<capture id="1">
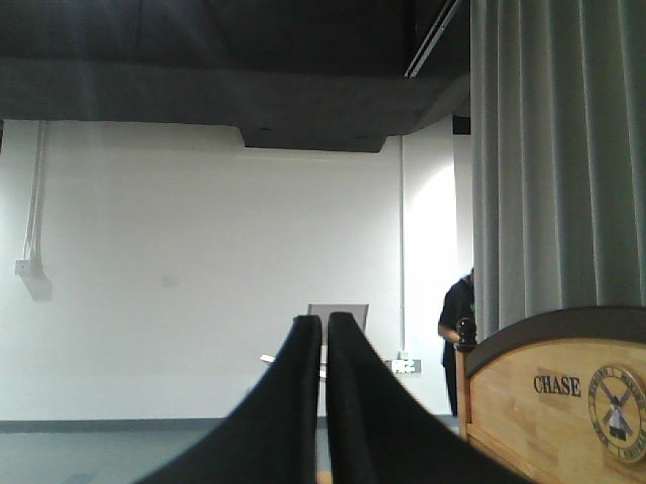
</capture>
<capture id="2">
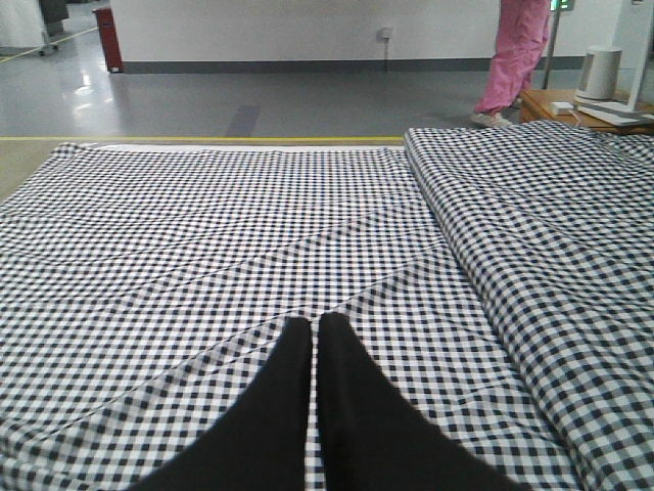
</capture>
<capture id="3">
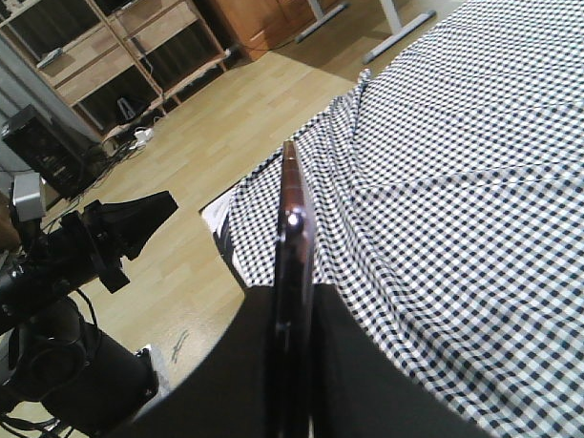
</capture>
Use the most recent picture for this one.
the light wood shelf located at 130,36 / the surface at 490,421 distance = 3.6 meters
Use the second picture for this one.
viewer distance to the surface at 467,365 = 0.7 meters
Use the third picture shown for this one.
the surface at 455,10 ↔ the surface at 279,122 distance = 1.4 meters
